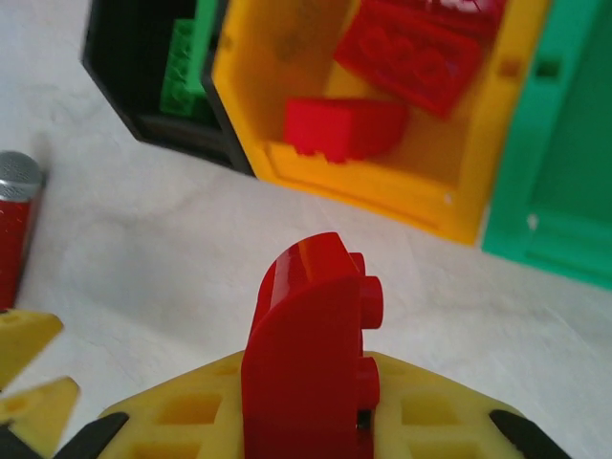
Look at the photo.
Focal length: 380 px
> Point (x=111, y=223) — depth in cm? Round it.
Roughly 35 cm
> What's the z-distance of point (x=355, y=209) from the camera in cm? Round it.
Roughly 22 cm
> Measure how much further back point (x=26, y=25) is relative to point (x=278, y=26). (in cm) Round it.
Roughly 26 cm
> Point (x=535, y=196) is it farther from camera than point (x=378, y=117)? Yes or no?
No
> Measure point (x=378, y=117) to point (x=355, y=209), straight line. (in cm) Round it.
Roughly 7 cm
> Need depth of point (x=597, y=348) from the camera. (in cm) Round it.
Roughly 16 cm
